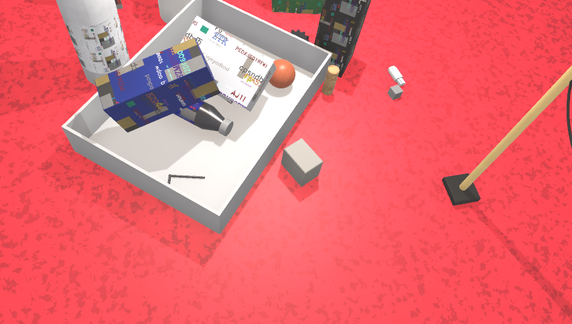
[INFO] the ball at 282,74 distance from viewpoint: 88.3 centimeters
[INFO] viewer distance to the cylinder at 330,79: 89.4 centimeters
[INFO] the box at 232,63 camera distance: 81.1 centimeters
